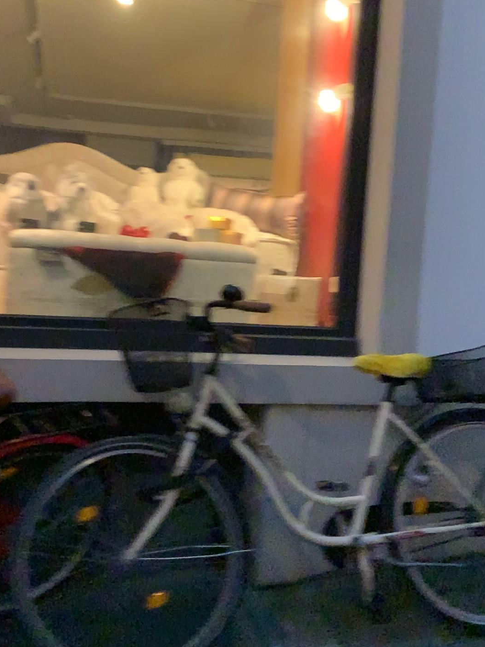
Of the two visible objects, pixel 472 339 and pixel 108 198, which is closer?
pixel 108 198

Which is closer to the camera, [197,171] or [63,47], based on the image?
[63,47]

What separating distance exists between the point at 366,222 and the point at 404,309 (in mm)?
367

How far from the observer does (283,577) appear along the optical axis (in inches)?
109

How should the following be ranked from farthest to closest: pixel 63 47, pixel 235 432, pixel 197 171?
pixel 197 171 > pixel 63 47 > pixel 235 432

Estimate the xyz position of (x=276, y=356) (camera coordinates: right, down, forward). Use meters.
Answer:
(0.12, 0.12, 2.69)

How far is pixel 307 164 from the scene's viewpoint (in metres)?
2.97

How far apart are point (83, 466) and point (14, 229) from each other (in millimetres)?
890

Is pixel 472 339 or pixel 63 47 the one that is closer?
pixel 63 47

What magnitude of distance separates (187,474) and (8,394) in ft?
2.50

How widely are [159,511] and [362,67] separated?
186 cm

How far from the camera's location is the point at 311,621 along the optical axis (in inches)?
99.2

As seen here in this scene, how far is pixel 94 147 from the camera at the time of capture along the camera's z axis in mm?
2671

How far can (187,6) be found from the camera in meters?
2.72

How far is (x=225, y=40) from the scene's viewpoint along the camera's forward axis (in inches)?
110

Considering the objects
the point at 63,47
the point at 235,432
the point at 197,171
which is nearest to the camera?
the point at 235,432

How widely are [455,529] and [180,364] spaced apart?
105 centimetres

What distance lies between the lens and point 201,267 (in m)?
2.91

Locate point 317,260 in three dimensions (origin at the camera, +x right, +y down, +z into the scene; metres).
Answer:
(0.31, -0.26, 3.02)

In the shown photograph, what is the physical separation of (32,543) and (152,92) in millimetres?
1710

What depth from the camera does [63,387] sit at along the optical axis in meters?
2.42

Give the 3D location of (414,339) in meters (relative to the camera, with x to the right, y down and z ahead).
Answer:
(0.67, 0.06, 2.89)

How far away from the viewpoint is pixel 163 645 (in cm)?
234
